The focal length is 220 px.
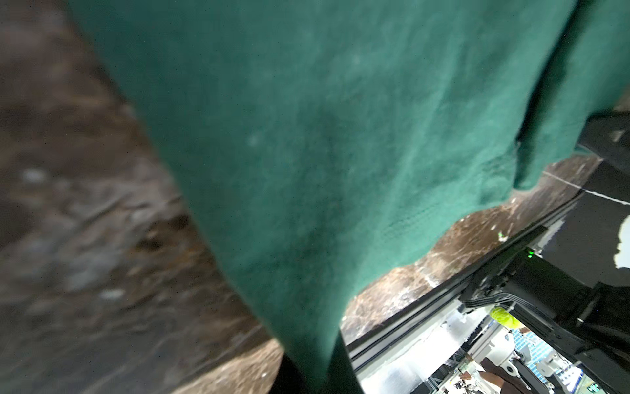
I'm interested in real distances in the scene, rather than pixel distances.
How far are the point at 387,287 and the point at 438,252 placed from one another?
0.04m

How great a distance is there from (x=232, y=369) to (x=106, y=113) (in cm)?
9.1

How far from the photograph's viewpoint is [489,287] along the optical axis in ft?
0.88

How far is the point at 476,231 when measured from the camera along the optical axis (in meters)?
0.17

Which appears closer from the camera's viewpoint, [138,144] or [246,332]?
[138,144]

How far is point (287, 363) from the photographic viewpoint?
0.211 feet

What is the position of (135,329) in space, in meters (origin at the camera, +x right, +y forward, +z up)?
(-0.043, 0.054, -0.032)

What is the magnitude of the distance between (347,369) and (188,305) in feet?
0.15

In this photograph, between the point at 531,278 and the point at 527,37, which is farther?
the point at 531,278

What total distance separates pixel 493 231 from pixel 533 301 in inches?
5.62

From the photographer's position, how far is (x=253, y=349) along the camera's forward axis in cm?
8.6

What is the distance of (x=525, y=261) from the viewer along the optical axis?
276mm

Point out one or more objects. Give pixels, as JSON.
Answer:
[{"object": "green cloth", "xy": [323, 170]}]

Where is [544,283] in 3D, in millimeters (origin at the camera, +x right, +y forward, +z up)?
(278, 260, -102)

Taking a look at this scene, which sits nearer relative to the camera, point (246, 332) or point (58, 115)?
point (58, 115)

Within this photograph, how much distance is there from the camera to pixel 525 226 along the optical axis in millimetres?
274

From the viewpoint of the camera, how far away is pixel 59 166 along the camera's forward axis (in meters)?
0.03

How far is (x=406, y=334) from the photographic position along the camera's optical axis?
0.21m
